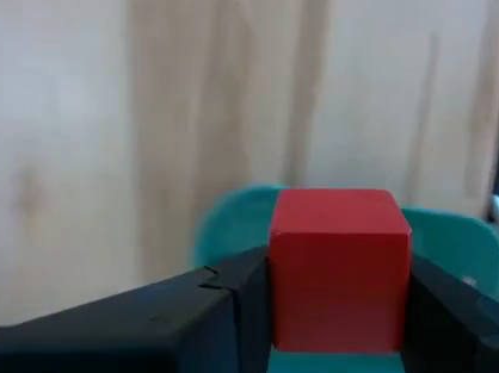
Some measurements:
[request] open gripper how much for the red cube block? No need to be exact.
[reply] 3 centimetres.
